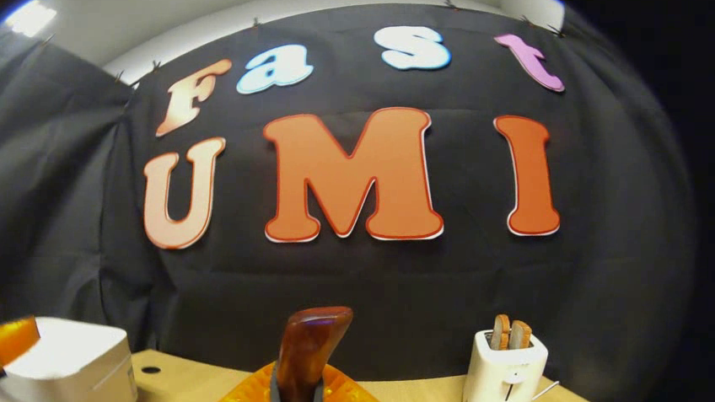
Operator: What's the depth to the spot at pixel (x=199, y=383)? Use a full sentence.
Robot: The estimated depth of the spot at pixel (x=199, y=383) from the camera is 39.9cm.
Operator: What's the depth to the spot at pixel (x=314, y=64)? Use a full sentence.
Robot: The estimated depth of the spot at pixel (x=314, y=64) from the camera is 65.6cm.
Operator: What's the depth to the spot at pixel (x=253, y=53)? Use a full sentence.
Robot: The estimated depth of the spot at pixel (x=253, y=53) from the camera is 71.6cm.
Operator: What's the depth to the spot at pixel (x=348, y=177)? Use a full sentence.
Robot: The estimated depth of the spot at pixel (x=348, y=177) from the camera is 55.1cm.
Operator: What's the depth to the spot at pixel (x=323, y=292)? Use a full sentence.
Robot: The estimated depth of the spot at pixel (x=323, y=292) from the camera is 51.6cm.
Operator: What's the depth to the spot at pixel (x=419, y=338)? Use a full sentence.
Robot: The estimated depth of the spot at pixel (x=419, y=338) from the camera is 49.3cm.
